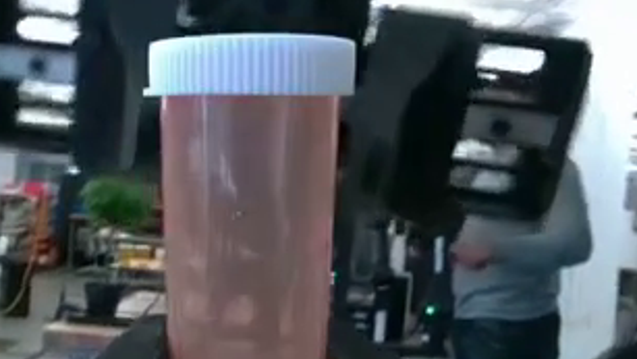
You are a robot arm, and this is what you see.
- viewer distance to the surface at <216, 57>: 81 mm
- the medicine bottle @ <256, 270> depth value: 85 mm
- spatial distance the surface at <202, 46> to the surface at <204, 152>: 13 mm
